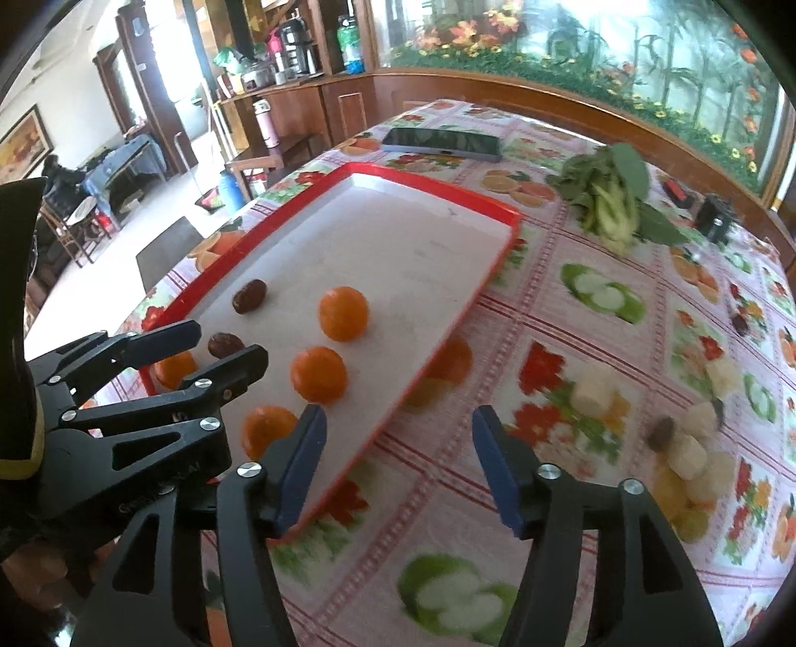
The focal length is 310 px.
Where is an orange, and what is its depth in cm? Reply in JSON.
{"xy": [319, 376], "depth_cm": 16.7}
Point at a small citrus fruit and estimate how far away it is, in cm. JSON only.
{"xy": [266, 423], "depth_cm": 14.6}
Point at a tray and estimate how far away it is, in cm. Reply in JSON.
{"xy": [418, 243], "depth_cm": 25.2}
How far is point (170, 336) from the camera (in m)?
0.14
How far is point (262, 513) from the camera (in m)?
0.06
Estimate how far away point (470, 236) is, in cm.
25.3
